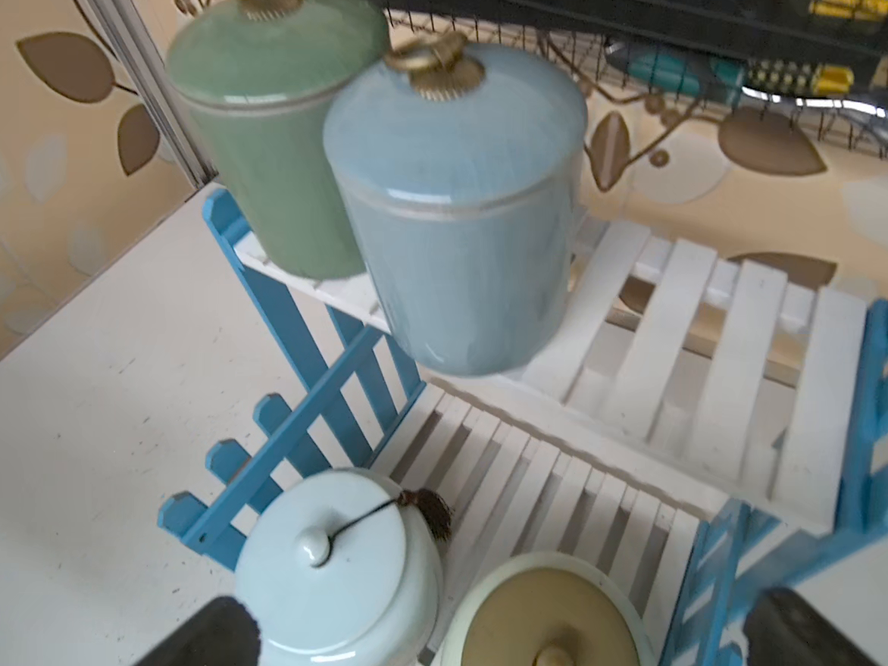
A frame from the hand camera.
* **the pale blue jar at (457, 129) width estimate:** 7.0 centimetres.
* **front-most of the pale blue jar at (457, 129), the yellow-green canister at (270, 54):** The pale blue jar.
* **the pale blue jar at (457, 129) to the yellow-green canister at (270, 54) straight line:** 7.7 centimetres.
